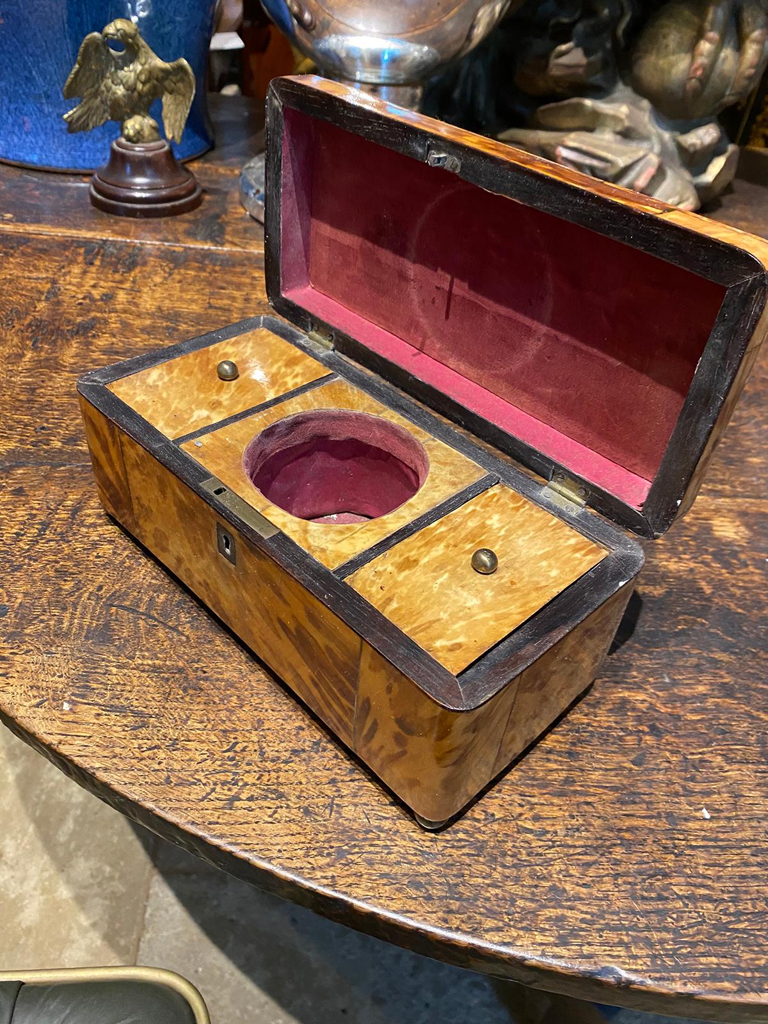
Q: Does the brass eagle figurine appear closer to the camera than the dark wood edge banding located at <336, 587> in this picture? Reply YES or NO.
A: NO.
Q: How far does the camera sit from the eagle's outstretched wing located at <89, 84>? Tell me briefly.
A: Its depth is about 84.1 centimetres.
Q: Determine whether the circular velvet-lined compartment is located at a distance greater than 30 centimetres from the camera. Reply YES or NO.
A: YES.
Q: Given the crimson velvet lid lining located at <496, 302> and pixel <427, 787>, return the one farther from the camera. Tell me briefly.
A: It's the crimson velvet lid lining located at <496, 302>.
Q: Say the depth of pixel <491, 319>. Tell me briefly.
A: I'd estimate 63.6 centimetres.
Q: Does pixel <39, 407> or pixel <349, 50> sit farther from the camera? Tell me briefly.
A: Probably pixel <349, 50>.
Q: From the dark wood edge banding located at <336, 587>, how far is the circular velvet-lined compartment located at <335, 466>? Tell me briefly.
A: 13.8 centimetres or so.
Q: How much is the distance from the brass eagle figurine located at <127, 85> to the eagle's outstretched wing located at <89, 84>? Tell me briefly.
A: 2.6 centimetres
